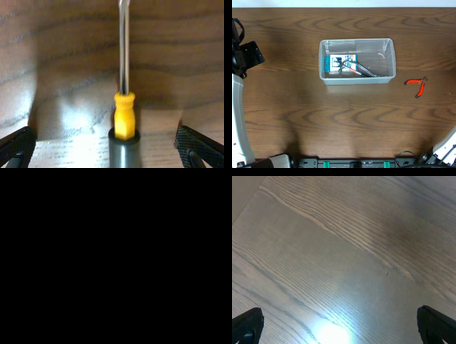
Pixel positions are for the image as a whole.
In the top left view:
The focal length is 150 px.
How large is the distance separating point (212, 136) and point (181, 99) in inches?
1.40

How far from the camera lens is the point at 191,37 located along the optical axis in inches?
3.14

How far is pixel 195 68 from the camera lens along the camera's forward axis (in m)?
0.085

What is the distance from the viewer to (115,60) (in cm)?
8.1

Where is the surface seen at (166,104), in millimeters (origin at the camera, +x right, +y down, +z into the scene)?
(32, 12, 91)

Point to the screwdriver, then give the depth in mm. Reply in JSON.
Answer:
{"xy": [124, 116], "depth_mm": 79}

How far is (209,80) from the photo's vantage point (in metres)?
0.088

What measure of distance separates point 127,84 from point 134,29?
0.029 metres

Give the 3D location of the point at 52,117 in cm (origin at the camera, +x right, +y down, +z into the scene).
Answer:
(-3.6, 2.0, 9.1)

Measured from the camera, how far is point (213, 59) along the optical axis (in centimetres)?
8.4

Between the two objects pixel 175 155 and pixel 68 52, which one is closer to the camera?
pixel 68 52

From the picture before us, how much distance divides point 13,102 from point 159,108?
0.087 m

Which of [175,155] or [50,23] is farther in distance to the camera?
[175,155]

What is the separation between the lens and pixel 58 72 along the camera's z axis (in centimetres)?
8.2

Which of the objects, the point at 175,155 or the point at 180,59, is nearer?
the point at 180,59

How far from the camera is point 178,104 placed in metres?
0.092

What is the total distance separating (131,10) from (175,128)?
75 millimetres

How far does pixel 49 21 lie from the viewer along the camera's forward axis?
0.073m
